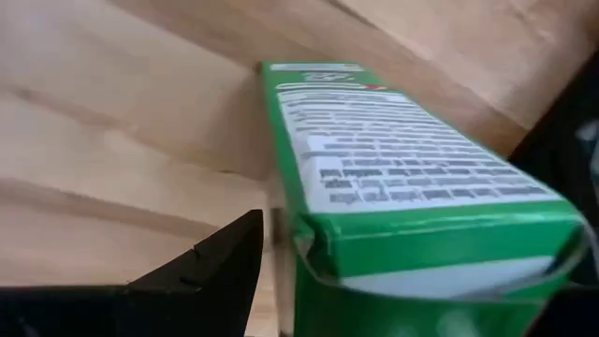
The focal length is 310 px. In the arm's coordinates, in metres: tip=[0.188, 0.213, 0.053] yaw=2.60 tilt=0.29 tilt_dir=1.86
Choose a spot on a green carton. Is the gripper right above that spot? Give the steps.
Green carton: pixel (429, 242)
Spot straight below the gripper: (299, 141)
Error right in the picture ≈ -0.003 m
Error up in the picture ≈ 0.040 m (measured in the arm's xy plane; from this camera angle, the point appears below the landing spot)
Picture right, in the arm's axes = (cos(yaw), sin(yaw)) = (cos(2.60), sin(2.60)) = (-0.857, 0.516)
Picture up, in the arm's axes = (-sin(yaw), cos(yaw)) = (-0.516, -0.857)
Move = error right * picture right + error up * picture up = -0.003 * (-0.857, 0.516) + 0.040 * (-0.516, -0.857) = (-0.018, -0.036) m
Goal = tip + move = (0.188, 0.213) + (-0.018, -0.036) = (0.170, 0.177) m
Distance to move = sqrt((-0.018)^2 + (-0.036)^2) = 0.040 m
Lined up (within 0.02 m)? 0.040 >= 0.02, so no
